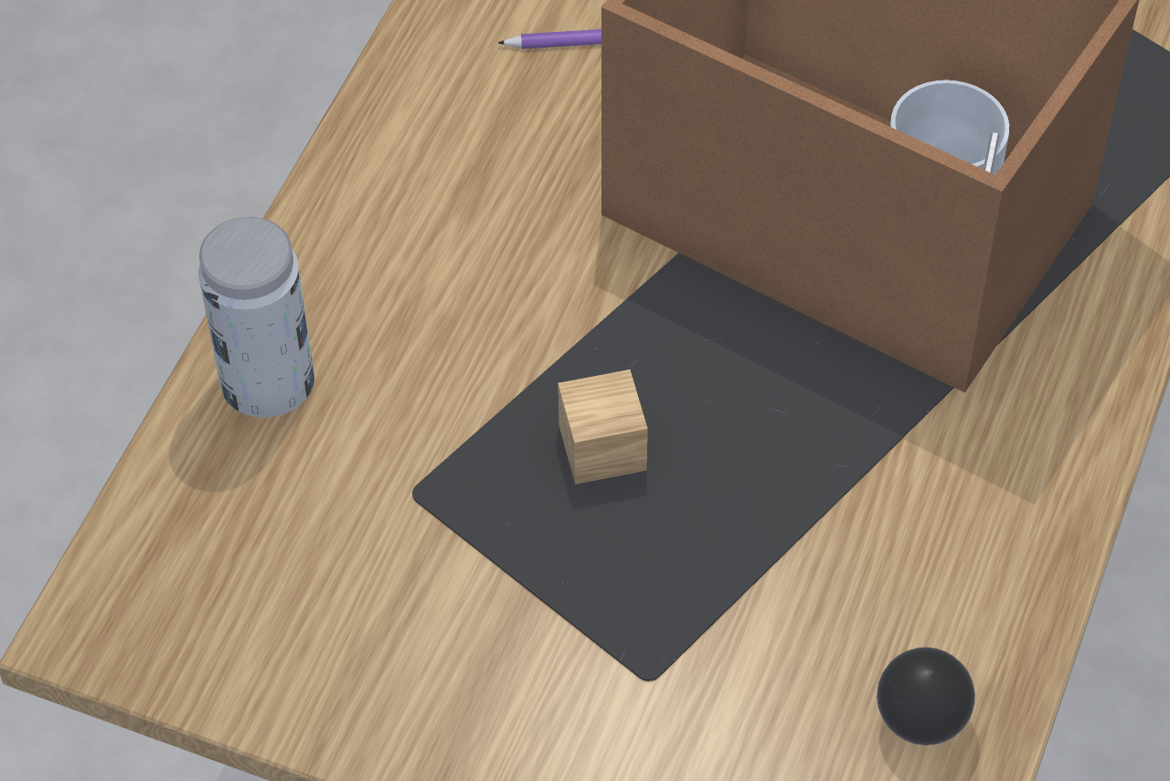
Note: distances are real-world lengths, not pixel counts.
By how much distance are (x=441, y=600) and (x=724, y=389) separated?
0.843ft

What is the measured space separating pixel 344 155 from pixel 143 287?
879 millimetres

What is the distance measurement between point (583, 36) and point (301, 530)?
0.481 metres

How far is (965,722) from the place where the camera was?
173.0cm

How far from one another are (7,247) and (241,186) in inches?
10.09

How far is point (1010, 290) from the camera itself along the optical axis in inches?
74.63

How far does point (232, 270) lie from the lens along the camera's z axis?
1.795 metres

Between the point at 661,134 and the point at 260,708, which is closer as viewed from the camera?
the point at 260,708

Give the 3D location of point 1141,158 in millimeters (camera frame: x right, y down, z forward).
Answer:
(414, -172, 2039)

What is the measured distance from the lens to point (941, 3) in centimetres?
193.3

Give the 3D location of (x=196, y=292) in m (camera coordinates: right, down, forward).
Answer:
(-0.407, -0.103, 2.873)

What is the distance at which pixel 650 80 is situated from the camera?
185.9cm

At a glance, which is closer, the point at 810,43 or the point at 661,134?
the point at 661,134

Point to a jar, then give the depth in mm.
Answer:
(256, 316), 1809 mm

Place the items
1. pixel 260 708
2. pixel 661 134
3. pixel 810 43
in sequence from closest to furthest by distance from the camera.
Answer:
pixel 260 708, pixel 661 134, pixel 810 43

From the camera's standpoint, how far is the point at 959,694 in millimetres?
1719

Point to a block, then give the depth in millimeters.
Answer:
(602, 426), 1840 millimeters

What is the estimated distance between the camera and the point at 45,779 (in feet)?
8.346

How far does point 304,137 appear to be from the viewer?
299.5 centimetres
